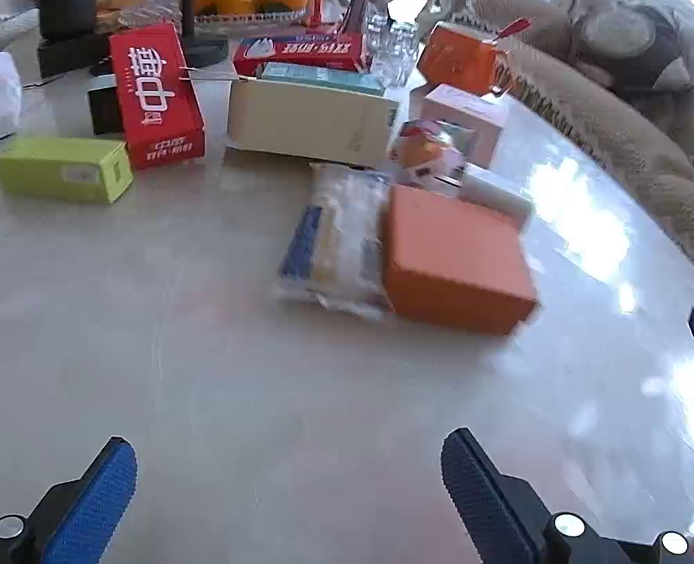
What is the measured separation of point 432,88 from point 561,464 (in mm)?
439

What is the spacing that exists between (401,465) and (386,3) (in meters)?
1.633

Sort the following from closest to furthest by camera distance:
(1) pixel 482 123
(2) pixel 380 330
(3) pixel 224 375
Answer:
1. (3) pixel 224 375
2. (2) pixel 380 330
3. (1) pixel 482 123

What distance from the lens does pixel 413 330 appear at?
0.185m

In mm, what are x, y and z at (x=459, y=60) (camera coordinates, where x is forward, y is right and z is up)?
(419, 132, 249)

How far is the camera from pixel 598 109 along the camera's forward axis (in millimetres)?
822

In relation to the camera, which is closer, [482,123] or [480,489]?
[480,489]

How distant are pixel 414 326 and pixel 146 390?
11.5cm

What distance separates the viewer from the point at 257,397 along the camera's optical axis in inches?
5.80

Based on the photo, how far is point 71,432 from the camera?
120 millimetres

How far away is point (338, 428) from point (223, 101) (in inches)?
12.10

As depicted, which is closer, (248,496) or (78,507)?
(78,507)

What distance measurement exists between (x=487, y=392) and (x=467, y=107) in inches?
8.38

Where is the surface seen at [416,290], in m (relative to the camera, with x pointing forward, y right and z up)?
(0.174, 0.029, -0.003)

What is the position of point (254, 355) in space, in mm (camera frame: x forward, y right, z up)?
(160, -36, -29)

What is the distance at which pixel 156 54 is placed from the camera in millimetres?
226

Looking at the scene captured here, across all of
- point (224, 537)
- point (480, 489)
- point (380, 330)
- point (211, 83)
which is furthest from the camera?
point (211, 83)

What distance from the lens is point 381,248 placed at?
19.1cm

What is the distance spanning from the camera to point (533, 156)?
378 mm

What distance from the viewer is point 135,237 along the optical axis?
19.7 centimetres

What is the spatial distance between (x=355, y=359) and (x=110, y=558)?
11.8 cm

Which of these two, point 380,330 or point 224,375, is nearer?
point 224,375

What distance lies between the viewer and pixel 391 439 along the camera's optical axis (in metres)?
0.146
